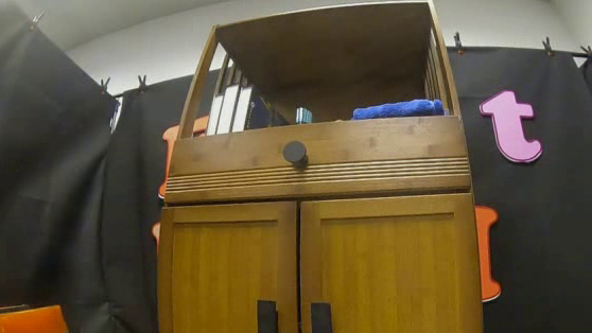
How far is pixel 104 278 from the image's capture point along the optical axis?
113.5 cm

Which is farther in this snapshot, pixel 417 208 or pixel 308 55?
pixel 308 55

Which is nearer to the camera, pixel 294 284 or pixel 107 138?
pixel 294 284

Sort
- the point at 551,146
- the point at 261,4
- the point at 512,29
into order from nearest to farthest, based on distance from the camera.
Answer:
the point at 551,146, the point at 512,29, the point at 261,4

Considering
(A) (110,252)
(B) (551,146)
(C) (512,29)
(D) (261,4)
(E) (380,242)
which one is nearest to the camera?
(E) (380,242)

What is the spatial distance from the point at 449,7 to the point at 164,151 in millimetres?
2249

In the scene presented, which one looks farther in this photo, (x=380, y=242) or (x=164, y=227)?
(x=164, y=227)

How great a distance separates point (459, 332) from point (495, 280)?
1.749ft

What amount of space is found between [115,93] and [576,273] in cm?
213.0

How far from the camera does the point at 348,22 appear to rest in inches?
35.14

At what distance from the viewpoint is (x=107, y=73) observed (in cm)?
257.7

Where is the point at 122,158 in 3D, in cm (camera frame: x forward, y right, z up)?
(132.4, -74.8, 5.7)

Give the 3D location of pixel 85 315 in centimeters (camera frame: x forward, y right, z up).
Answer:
(95.7, -81.1, -56.4)

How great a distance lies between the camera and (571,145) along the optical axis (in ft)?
2.87

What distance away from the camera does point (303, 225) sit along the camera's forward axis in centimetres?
54.6

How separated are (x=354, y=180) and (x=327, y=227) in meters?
0.10

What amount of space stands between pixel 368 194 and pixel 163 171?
96.0 centimetres

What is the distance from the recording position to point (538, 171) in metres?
0.88

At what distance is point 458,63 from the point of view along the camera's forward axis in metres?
1.14

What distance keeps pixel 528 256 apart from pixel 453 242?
577 mm

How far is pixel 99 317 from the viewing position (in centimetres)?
100.7

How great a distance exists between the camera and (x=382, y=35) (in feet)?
2.99

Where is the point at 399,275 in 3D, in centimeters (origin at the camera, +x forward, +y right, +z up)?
(46.6, 15.1, -18.4)
